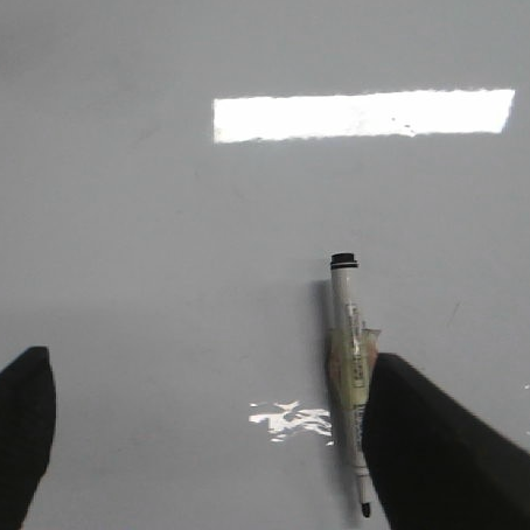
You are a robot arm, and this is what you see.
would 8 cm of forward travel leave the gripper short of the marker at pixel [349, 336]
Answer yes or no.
Yes
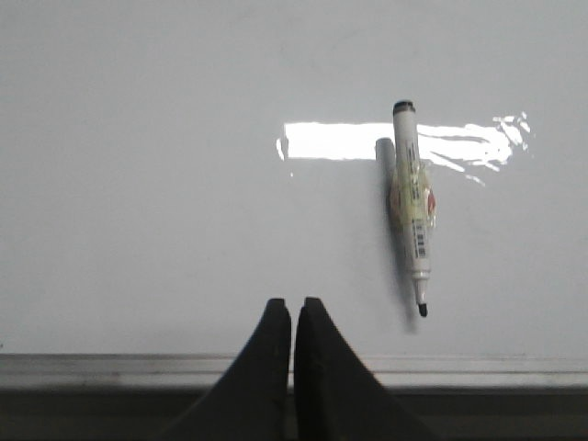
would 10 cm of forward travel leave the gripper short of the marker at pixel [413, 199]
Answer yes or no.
Yes
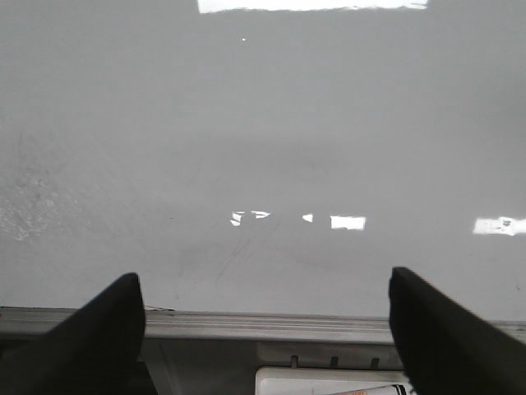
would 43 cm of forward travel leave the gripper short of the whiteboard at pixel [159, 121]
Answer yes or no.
No
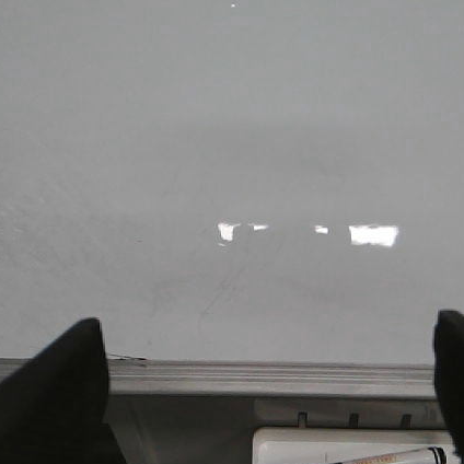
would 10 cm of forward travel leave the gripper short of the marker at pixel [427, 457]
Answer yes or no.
Yes
